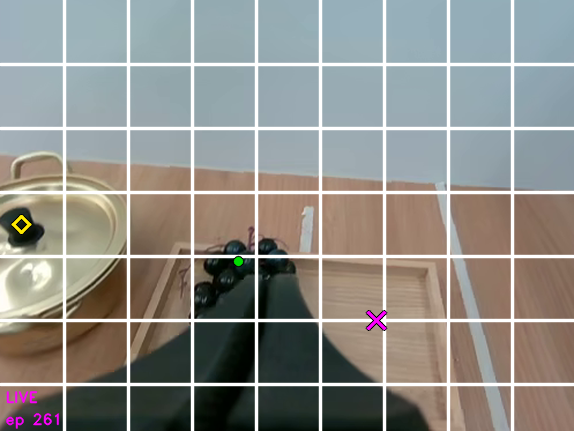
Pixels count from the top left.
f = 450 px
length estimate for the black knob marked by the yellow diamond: 0.033 m
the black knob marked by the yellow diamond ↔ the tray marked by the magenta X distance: 0.308 m
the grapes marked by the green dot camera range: 0.376 m
